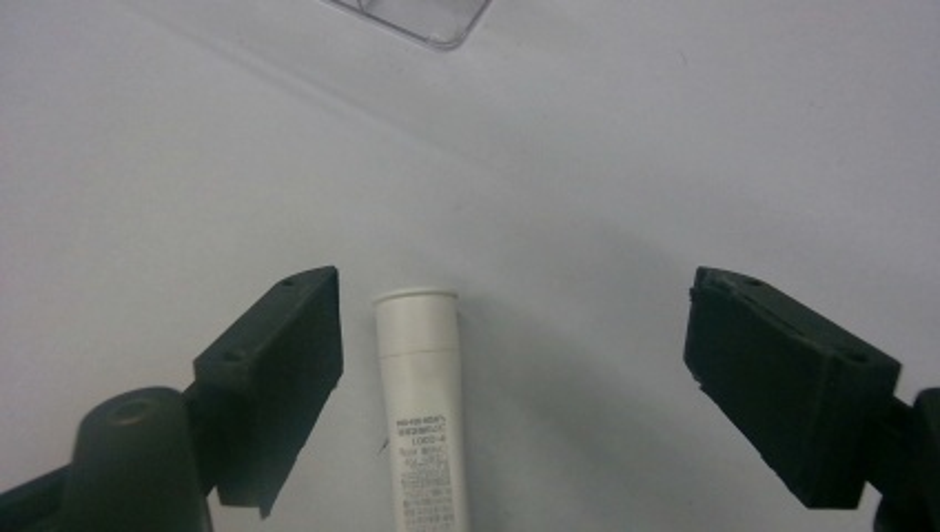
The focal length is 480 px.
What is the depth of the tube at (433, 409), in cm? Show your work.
Actual size ≈ 2.1 cm
Edge pixels: (386, 413), (461, 408)
Size in pixels = √((461 − 386)² + (413 − 408)²) = 75 px
Distance = focal length × actual size / size in pixels = 480 × 2.1 / 75 = 13.4 cm
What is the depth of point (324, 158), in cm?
18.0
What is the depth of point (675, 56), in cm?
18.0
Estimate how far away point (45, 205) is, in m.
0.184
